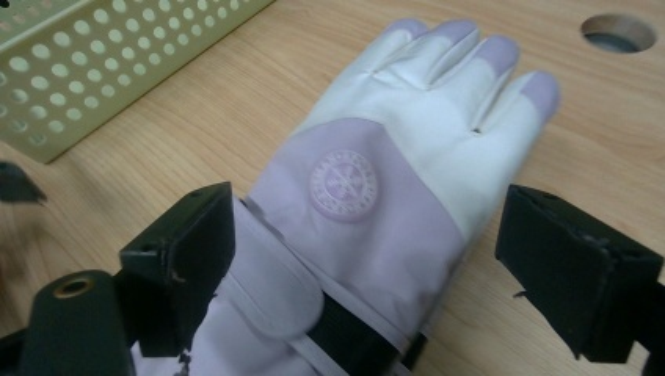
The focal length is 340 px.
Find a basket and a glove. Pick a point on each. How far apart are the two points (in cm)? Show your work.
Basket: pixel (91, 50), depth ≈ 24.1 cm
Glove: pixel (366, 209), depth ≈ 13.4 cm
Difference in the image plane ≈ 21.3 cm
Depth difference = 24.1 - 13.4 = 10.7 cm
Straight-line distance = √(difference in the image plane² + depth difference²) = √(21.3² + 10.7²) = 23.8 cm
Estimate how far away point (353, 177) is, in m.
0.138
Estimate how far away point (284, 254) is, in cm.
13.3
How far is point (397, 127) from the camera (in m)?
0.152
